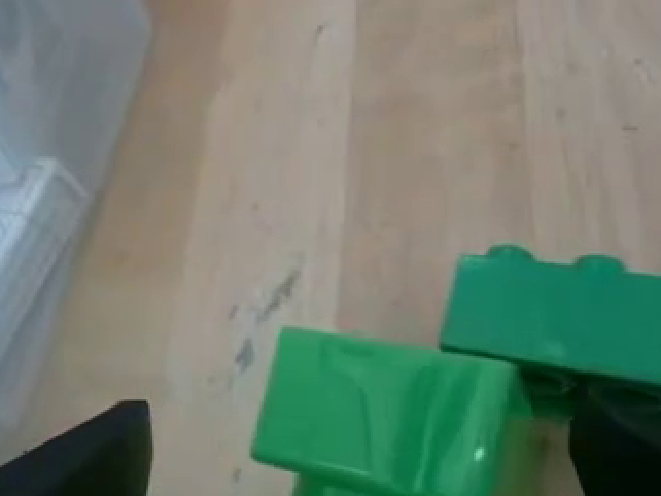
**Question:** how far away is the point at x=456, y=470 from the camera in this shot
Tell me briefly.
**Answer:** It's about 8.1 centimeters away.

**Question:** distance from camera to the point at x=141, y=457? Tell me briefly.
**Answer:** Maybe 9.8 centimeters.

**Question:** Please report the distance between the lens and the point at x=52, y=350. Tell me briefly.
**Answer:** Approximately 18.3 centimeters.

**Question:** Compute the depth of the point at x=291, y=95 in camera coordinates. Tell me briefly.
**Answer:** 20.5 centimeters, roughly.

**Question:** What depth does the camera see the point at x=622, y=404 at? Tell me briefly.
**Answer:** 10.3 centimeters, roughly.

